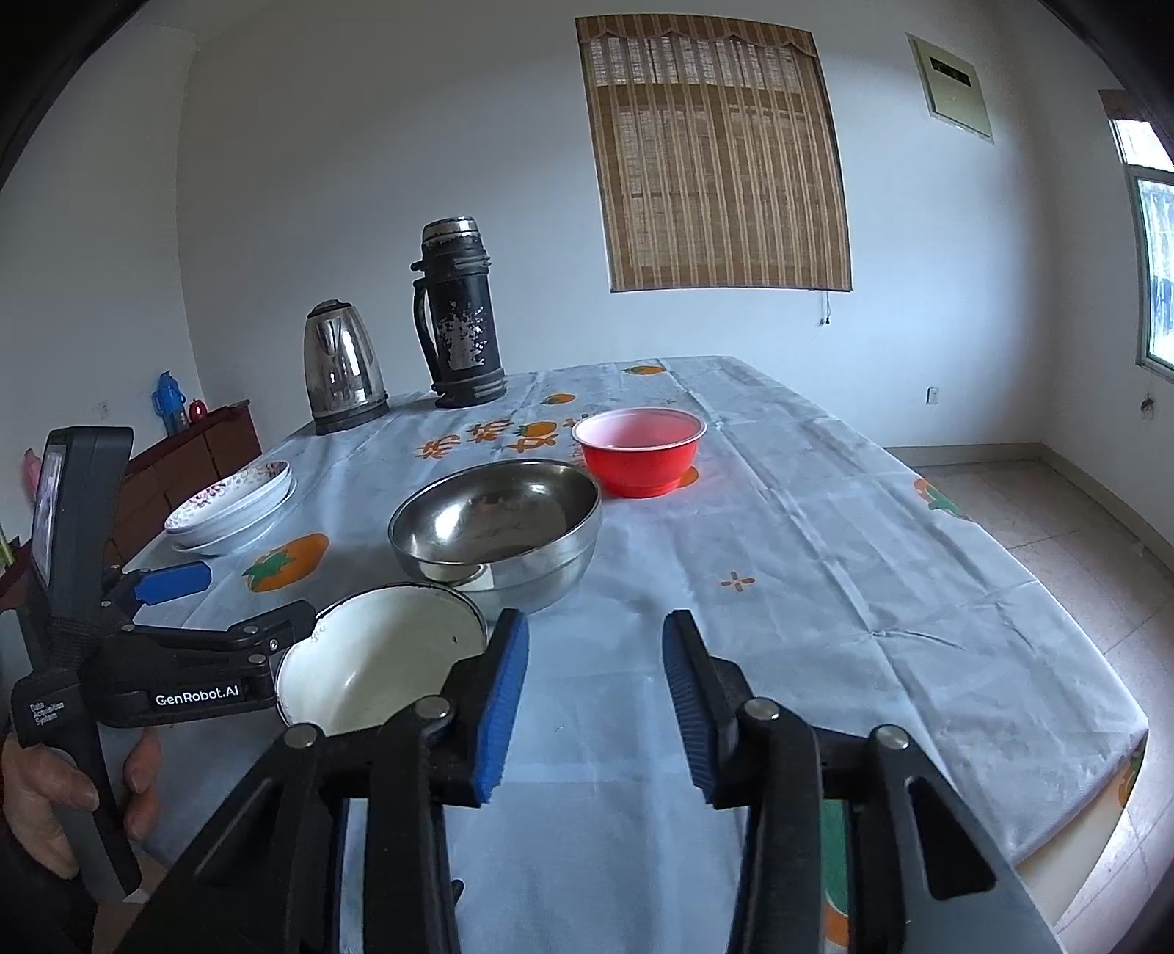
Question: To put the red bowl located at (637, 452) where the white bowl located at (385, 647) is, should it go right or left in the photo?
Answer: left

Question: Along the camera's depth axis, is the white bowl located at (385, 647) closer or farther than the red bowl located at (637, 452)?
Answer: closer

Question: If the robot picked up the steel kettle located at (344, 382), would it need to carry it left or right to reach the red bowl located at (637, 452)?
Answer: right

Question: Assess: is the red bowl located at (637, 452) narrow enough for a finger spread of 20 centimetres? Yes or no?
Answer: yes

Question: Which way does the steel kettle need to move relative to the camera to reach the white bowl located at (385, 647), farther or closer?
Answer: closer

